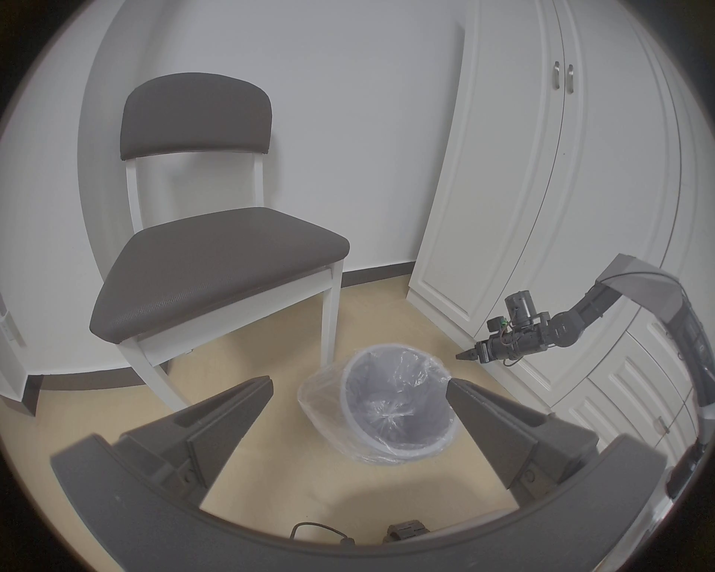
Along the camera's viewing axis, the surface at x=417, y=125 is 0.70 metres out.
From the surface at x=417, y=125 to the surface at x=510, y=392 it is 1.20 metres.
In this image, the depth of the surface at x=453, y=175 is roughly 0.62 metres.
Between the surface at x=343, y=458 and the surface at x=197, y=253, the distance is 0.53 metres.
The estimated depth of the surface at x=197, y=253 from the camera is 0.22 metres.
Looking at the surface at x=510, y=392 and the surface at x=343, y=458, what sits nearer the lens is the surface at x=343, y=458.
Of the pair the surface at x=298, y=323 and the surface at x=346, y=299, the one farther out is the surface at x=346, y=299.
